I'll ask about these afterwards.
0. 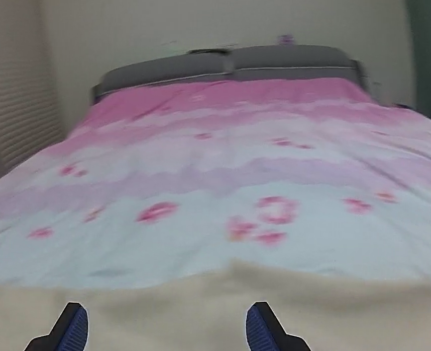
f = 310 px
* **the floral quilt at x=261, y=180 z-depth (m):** 0.584
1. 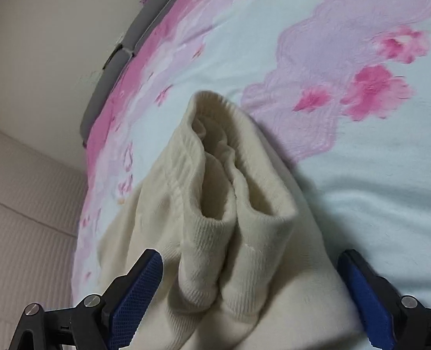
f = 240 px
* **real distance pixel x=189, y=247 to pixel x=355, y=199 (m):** 0.077
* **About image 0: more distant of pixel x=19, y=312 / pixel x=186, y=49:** pixel x=186, y=49
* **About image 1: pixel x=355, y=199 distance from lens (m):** 0.098
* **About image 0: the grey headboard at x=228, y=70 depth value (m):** 2.015
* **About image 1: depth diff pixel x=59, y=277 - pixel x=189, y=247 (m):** 1.219
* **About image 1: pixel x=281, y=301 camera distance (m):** 0.084
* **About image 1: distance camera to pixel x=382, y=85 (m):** 0.105
